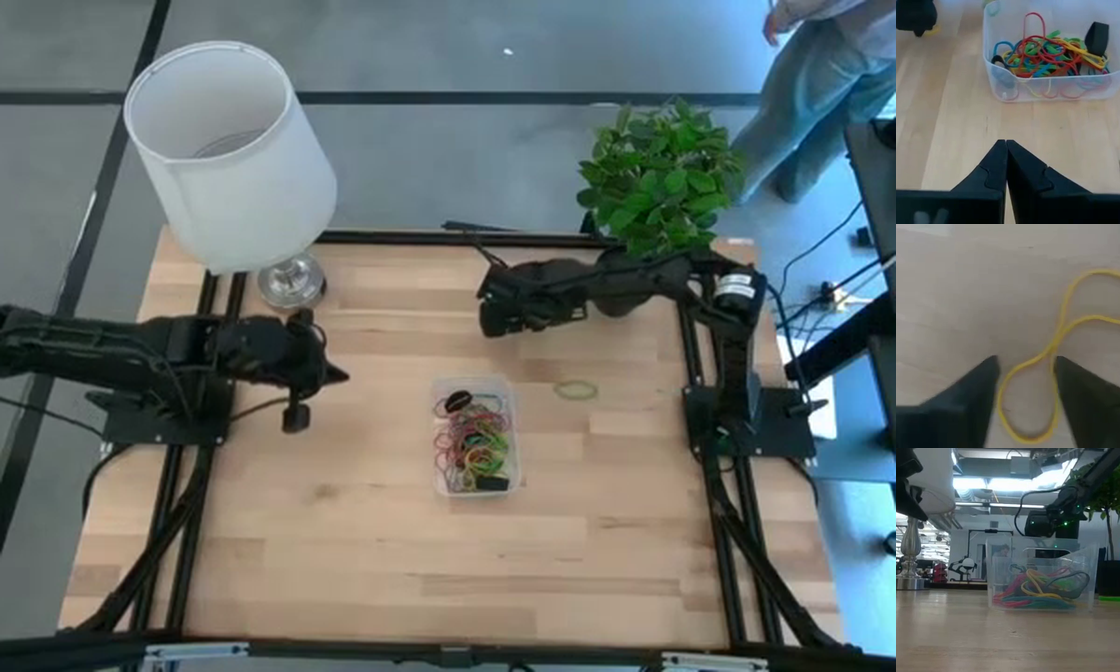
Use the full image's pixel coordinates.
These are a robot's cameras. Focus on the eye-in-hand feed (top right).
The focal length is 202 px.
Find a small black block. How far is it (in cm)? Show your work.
Pixel: (1097, 37)
Edges: (1086, 35), (1108, 41)
Size in the image = sqrt((1108 - 1086)**2 + (41 - 35)**2) = 23 px
True size ~ 3.3 cm
Distance from the camera = focal length * true size / size in the image = 202 * 3.3 / 23 = 29.0 cm
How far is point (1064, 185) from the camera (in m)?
0.06
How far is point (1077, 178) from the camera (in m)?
0.23
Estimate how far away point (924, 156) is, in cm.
26.6
